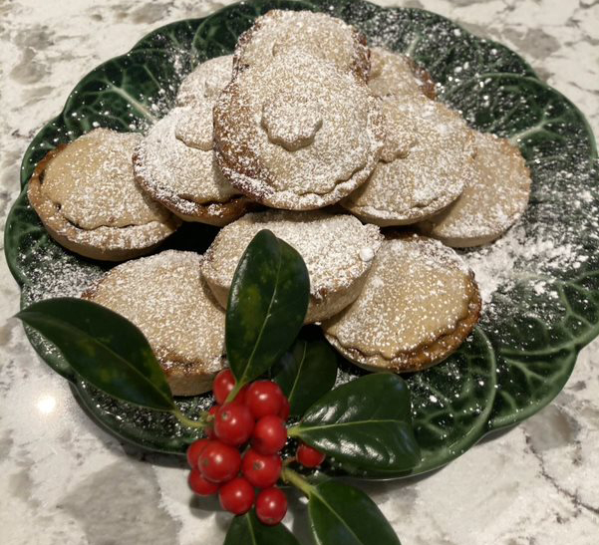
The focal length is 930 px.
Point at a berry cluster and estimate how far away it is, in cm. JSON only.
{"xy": [255, 446], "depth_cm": 33.2}
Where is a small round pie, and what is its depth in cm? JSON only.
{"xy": [315, 244], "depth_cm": 36.6}
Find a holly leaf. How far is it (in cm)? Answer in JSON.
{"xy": [102, 349], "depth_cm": 32.3}
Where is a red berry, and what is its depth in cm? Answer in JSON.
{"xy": [233, 423], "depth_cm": 32.3}
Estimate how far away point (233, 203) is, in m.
0.388
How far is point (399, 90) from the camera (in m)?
0.432
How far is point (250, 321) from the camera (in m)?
0.337
